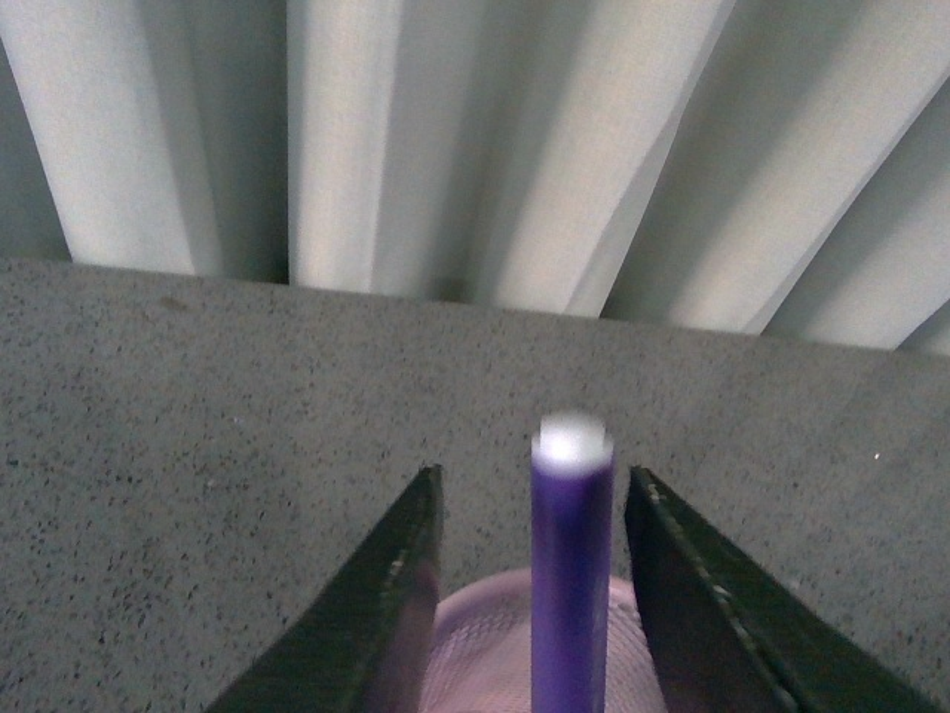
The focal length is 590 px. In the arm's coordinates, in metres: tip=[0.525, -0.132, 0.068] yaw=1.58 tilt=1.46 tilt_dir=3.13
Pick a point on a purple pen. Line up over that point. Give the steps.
Purple pen: pixel (572, 676)
Going straight down, the gripper lands at: (526, 489)
Gap right in the image ≈ 0.013 m
Gap up in the image ≈ -0.019 m
Image right, in the arm's axes = (cos(yaw), sin(yaw)) = (cos(1.58), sin(1.58)) = (-0.009, 1.000)
Image up, in the arm's axes = (-sin(yaw), cos(yaw)) = (-1.000, -0.009)
Move = gap right × image right + gap up × image up = 0.013 × (-0.009, 1.000) + (-0.019) × (-1.000, -0.009) = (0.019, 0.013) m
New position = tip + move = (0.525, -0.132) + (0.019, 0.013) = (0.544, -0.119) m
Length of the move = √(0.019² + 0.013²) = 0.023 m
Lined up before moving (within 0.02 m)? 0.023 ≥ 0.02, so no
